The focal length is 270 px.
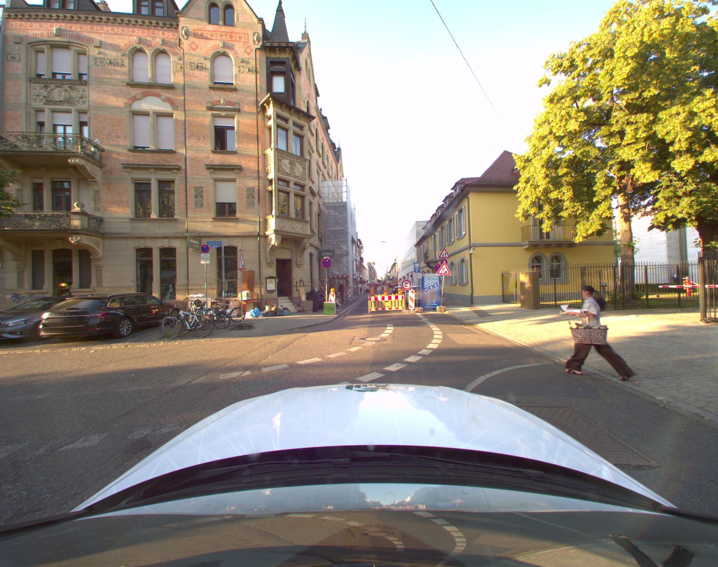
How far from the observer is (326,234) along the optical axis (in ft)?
83.9

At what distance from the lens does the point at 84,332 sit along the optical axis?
26.3ft

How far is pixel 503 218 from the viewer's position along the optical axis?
1842cm

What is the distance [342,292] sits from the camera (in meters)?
27.8

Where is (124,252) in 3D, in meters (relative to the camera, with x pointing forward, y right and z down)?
(14.55, -12.96, -1.57)

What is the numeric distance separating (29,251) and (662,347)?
1005 inches

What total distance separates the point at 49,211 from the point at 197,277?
8.23 metres

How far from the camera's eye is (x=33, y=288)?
555 inches

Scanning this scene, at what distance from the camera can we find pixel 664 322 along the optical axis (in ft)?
27.9

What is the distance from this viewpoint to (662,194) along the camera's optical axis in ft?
41.4

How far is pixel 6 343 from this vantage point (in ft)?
28.6

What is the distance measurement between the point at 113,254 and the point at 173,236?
3210 mm

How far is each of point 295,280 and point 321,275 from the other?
21.2 ft

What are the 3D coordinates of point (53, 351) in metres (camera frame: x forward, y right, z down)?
(7.34, -8.48, 1.88)

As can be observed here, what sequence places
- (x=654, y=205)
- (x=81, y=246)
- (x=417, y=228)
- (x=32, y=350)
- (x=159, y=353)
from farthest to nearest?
(x=417, y=228) > (x=81, y=246) > (x=654, y=205) > (x=32, y=350) > (x=159, y=353)

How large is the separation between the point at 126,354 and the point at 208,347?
180 cm

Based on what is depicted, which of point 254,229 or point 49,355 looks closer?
point 49,355

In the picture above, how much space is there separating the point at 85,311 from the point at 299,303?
31.8 feet

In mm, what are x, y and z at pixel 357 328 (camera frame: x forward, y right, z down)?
(9831, -243, 1671)

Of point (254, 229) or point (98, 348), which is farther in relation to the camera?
point (254, 229)

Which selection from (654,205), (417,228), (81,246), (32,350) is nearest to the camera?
(32,350)

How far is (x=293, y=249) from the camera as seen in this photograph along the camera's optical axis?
1671 centimetres

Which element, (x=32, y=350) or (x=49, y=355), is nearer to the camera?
(x=49, y=355)
